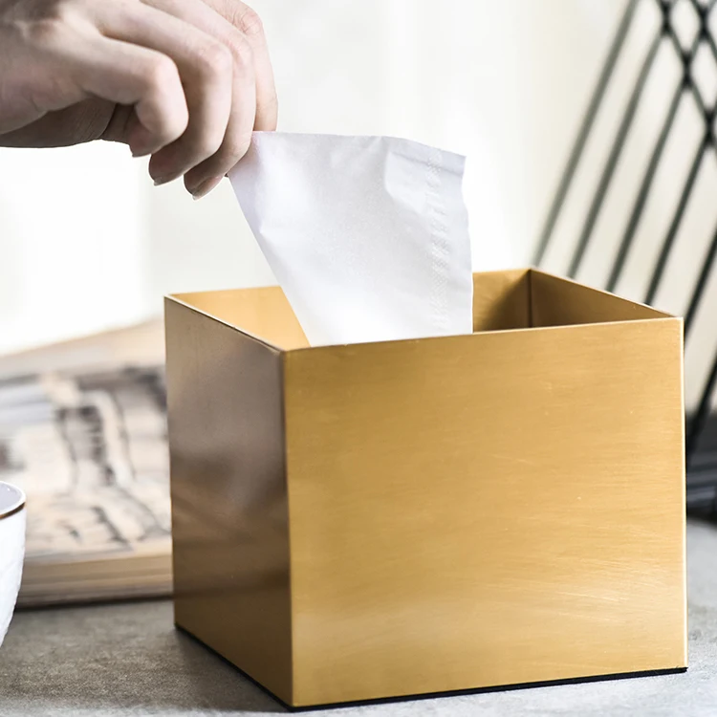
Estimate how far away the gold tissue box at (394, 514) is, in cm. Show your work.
Edges: (171, 488), (685, 488)
Actual size ≈ 17.6 cm
Size in pixels = 685 − 171 = 514 px
Focal length ≈ 3170 px
Distance from the camera = focal length × actual size / size in pixels = 3170 × 17.6 / 514 = 108.5 cm
